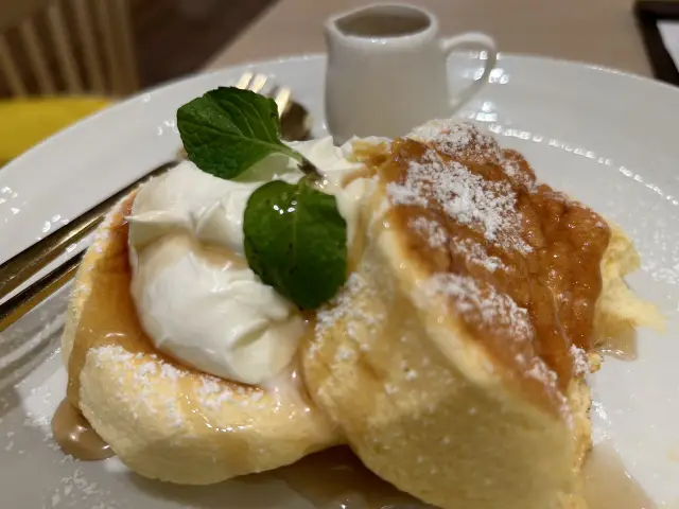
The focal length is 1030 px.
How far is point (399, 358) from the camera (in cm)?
27.1
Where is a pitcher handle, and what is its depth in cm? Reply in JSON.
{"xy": [487, 67], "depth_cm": 43.1}
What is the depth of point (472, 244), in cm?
28.3
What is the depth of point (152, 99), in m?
0.465
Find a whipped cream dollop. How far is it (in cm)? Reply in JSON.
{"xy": [216, 268], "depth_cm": 29.2}
